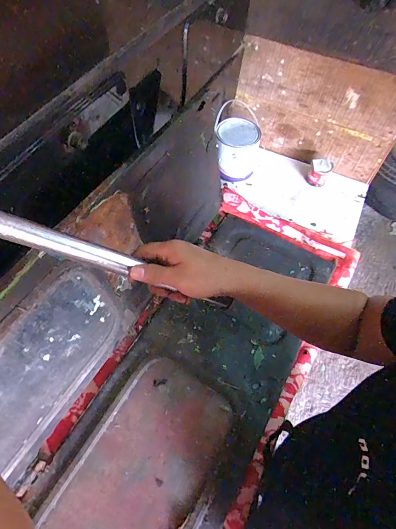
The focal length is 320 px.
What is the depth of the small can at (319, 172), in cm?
111.2
